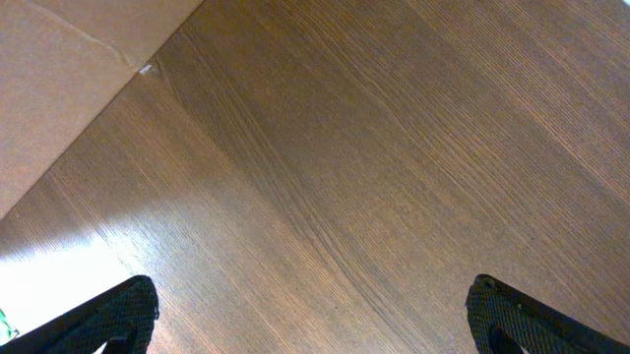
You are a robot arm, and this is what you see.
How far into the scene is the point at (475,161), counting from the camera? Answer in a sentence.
From the lens, the point at (475,161) is about 0.350 m away.
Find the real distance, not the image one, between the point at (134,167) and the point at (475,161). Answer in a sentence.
The Euclidean distance from the point at (134,167) to the point at (475,161) measures 0.418 m.
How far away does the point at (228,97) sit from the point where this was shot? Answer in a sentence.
Measured from the camera, the point at (228,97) is 0.397 m away.
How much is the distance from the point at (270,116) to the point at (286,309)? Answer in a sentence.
The point at (270,116) and the point at (286,309) sit about 0.231 m from each other.
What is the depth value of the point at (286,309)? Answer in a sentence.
The distance from the camera to the point at (286,309) is 0.377 m.
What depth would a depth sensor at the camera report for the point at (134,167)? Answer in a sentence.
From the lens, the point at (134,167) is about 0.415 m away.
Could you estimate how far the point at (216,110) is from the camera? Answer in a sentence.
The point at (216,110) lies at roughly 0.399 m from the camera.
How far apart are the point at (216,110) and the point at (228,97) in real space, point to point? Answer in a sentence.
The actual distance between the point at (216,110) and the point at (228,97) is close to 0.023 m.
